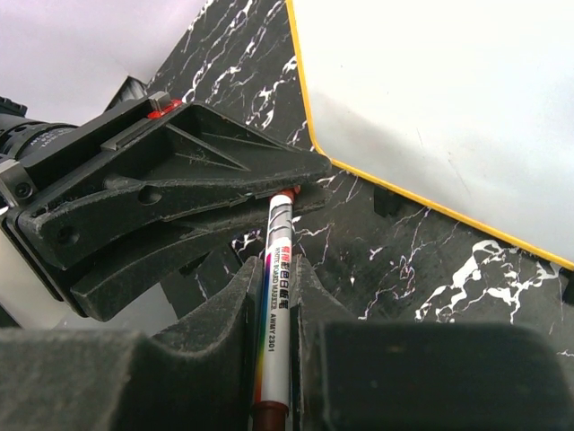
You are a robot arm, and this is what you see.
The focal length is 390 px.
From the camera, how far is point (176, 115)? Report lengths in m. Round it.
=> 0.19
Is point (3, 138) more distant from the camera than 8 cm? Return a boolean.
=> True
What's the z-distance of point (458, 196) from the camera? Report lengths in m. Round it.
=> 0.29
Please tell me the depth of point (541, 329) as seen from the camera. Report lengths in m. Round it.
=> 0.28
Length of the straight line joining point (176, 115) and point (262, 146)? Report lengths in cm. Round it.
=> 4
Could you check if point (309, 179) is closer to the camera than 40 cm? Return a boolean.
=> True
